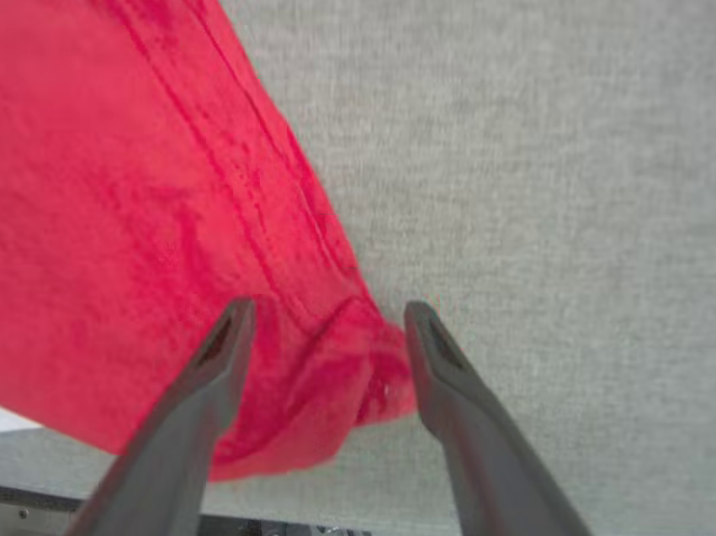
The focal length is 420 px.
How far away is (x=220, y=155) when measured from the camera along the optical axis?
11.8cm

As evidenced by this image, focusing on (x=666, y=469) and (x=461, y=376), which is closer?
(x=461, y=376)

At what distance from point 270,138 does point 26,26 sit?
3.06 inches

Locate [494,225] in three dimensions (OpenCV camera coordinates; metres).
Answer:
(0.038, -0.012, 0.122)

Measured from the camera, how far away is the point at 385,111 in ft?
0.387

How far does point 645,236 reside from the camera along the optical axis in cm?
12.3

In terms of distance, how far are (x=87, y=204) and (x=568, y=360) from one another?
0.151m

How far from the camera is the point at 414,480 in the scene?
0.439 feet

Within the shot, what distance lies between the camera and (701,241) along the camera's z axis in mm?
124

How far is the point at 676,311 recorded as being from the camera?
125mm

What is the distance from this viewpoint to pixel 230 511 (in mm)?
136

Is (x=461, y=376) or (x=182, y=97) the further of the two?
(x=182, y=97)

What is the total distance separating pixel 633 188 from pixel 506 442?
0.289 ft

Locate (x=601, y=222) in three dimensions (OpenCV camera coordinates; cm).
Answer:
(6.7, -1.3, 12.2)

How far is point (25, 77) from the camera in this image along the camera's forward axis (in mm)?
109

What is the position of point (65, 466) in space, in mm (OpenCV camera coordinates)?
(-108, 74, 139)

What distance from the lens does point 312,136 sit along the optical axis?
0.118m

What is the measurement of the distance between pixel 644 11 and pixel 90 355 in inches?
7.54

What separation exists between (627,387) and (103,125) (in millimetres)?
173

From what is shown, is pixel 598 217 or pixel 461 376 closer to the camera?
pixel 461 376

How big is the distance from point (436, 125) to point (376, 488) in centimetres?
11.4
